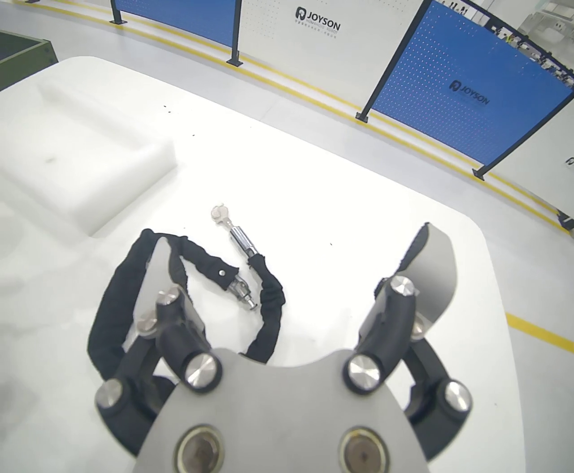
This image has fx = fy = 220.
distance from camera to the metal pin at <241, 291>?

Approximately 0.26 m

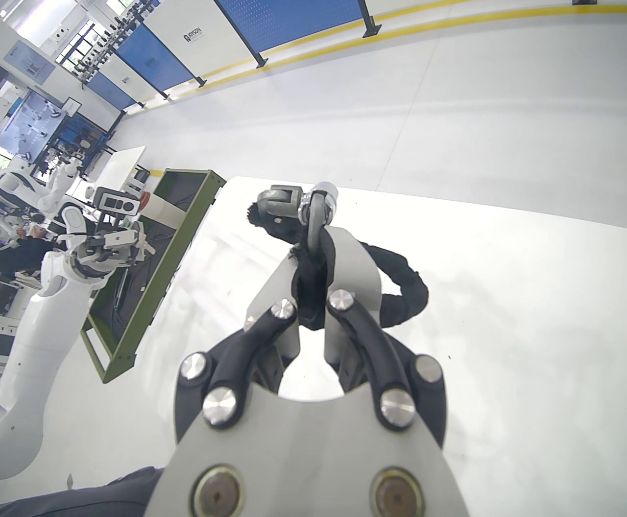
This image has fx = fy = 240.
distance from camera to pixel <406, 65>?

Approximately 1.62 m

